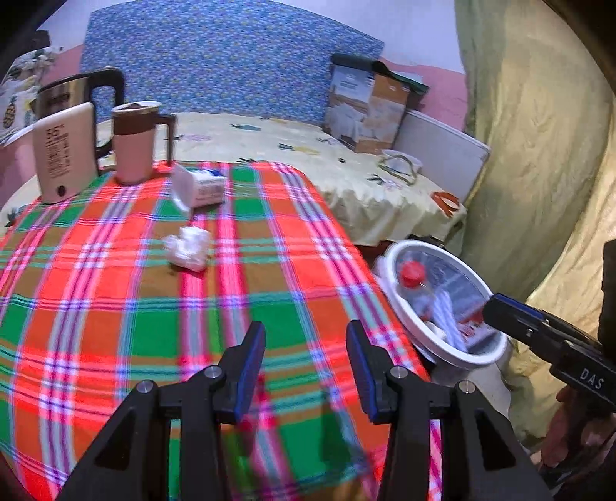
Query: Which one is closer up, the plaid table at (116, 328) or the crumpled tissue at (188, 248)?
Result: The plaid table.
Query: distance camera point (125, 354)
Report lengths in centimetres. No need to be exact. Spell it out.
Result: Fourteen centimetres.
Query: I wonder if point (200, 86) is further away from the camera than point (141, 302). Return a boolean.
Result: True
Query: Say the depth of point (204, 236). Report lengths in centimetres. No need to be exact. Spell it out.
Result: Twenty-one centimetres.
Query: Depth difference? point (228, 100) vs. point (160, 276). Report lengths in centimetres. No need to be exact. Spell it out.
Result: Eighty-nine centimetres.
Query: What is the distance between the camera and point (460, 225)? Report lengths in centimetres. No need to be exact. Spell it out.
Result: One hundred centimetres.
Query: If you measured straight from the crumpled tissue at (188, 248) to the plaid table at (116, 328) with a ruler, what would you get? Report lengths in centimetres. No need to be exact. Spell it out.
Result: Ten centimetres.
